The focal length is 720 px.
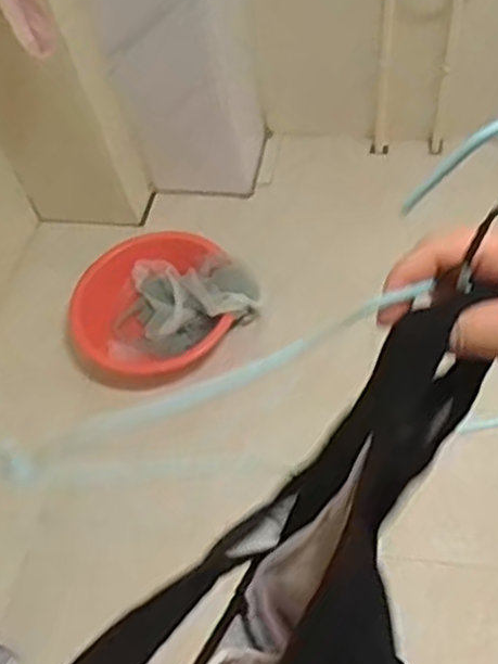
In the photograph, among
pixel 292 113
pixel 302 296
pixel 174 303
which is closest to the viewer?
pixel 174 303

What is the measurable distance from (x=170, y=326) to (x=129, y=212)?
14.75 inches

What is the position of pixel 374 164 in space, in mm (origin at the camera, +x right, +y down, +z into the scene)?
(336, -448, 1868)

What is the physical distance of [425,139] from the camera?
1830mm

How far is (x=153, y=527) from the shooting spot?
143.8 centimetres

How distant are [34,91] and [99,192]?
29.1 centimetres

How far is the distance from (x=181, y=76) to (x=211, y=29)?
0.128 m

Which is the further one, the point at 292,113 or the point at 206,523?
the point at 292,113

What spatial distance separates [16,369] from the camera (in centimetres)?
163.7

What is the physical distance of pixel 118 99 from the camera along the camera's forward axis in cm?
164.0

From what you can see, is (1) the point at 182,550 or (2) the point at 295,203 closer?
(1) the point at 182,550

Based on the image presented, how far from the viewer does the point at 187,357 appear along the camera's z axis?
1551 millimetres

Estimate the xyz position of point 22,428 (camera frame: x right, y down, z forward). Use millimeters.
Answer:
(-447, 184, 1525)

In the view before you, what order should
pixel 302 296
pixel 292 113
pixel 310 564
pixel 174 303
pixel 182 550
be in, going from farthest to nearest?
pixel 302 296 → pixel 292 113 → pixel 174 303 → pixel 182 550 → pixel 310 564

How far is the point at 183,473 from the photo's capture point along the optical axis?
1468 mm

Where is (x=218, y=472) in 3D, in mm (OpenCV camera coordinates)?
(-55, 267, 1456)

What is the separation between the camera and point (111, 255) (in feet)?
5.421

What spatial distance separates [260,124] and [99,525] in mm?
999

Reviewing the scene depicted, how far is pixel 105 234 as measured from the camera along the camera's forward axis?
184.5cm

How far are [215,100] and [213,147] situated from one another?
0.117 m

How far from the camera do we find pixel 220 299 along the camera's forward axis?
1.514 meters

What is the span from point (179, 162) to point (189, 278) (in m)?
0.356

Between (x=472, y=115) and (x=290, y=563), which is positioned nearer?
(x=290, y=563)
